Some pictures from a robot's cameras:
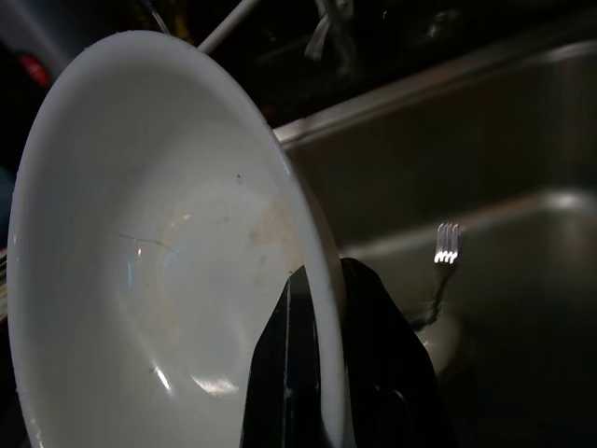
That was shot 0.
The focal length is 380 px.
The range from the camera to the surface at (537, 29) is 361mm.
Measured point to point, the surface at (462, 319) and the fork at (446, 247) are 90mm apart.
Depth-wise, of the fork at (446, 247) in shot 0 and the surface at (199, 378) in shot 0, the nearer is the surface at (199, 378) in shot 0.
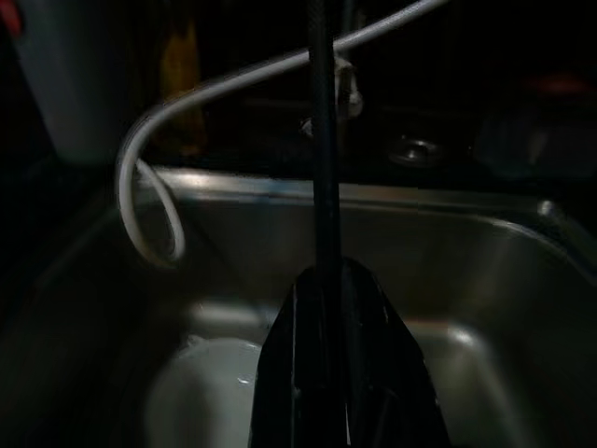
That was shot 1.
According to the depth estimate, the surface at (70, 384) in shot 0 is 148mm from the camera.
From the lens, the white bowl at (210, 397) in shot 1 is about 414mm away.
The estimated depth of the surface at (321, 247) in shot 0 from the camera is 68mm.
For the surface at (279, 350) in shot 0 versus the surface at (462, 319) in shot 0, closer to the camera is the surface at (279, 350) in shot 0.
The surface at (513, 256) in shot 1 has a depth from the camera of 407mm.
